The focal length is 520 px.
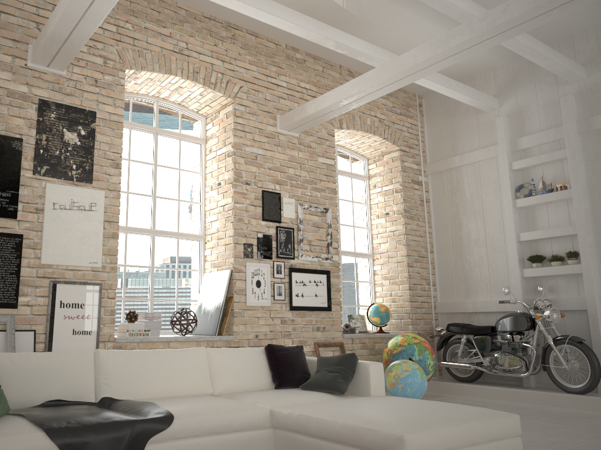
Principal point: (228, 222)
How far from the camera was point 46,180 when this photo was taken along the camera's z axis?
5.06 metres

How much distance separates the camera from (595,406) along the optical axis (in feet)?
19.1

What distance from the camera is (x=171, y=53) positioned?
6.11 meters

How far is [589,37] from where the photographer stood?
680 cm

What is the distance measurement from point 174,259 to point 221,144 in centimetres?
158

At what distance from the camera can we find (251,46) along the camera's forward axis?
684 centimetres

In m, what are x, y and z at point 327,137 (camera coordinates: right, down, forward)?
(1.39, -1.20, 7.37)

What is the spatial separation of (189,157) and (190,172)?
0.20 m

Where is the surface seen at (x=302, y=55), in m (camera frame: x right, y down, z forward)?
(1.04, -2.35, 7.36)

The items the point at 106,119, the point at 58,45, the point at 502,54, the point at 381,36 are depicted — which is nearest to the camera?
the point at 58,45

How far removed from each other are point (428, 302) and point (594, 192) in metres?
2.67

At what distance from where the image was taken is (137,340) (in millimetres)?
5277

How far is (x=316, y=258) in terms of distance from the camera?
6.86m

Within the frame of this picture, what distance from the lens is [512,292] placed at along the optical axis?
7267mm

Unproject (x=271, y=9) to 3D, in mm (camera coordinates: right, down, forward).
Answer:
(442, -2188, 5375)

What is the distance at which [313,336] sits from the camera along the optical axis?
6.64m

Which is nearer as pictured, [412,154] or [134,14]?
[134,14]

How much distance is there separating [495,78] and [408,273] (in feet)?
10.5

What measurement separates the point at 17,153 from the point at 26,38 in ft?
3.90

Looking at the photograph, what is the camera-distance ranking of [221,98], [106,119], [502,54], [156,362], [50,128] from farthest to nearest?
[502,54], [221,98], [106,119], [50,128], [156,362]

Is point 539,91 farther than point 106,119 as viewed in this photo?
Yes

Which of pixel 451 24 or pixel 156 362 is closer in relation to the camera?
pixel 156 362

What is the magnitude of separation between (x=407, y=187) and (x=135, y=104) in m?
4.42
